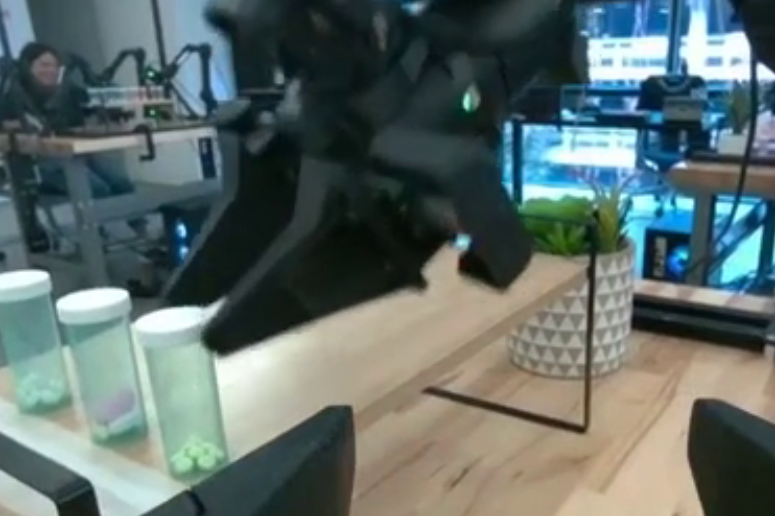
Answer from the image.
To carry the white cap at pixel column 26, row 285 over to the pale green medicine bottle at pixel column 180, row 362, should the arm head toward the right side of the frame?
yes

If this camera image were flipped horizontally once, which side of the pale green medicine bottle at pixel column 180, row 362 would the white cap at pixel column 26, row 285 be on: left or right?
right

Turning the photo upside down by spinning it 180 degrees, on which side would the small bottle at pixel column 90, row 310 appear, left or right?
right

